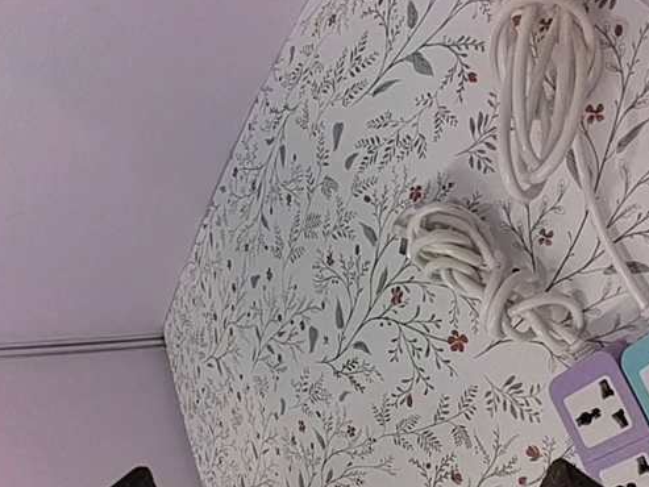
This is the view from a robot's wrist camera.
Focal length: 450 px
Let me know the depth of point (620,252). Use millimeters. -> 225 mm
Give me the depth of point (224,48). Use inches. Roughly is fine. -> 21 in
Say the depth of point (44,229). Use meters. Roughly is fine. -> 0.68 m
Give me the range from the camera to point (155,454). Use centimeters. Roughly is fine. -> 95 cm
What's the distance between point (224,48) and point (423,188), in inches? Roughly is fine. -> 14 in
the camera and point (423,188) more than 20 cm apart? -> yes
